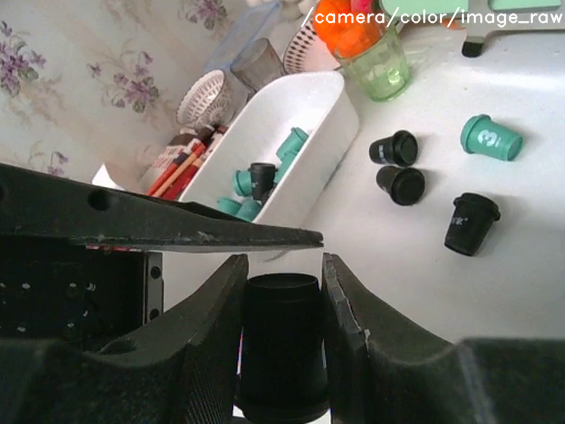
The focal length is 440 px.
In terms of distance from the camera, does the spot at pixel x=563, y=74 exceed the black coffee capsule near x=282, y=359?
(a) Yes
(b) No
a

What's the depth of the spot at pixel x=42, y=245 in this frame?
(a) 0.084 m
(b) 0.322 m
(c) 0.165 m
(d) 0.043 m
c

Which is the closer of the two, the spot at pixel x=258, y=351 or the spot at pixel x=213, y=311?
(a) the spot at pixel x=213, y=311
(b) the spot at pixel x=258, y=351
a

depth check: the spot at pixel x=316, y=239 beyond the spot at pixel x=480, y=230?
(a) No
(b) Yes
a

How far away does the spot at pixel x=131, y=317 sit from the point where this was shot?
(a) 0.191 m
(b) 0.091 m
a

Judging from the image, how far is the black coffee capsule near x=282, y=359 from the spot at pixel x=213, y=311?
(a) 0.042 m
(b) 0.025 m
a

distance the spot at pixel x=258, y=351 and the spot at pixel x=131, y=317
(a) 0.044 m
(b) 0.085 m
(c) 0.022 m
b

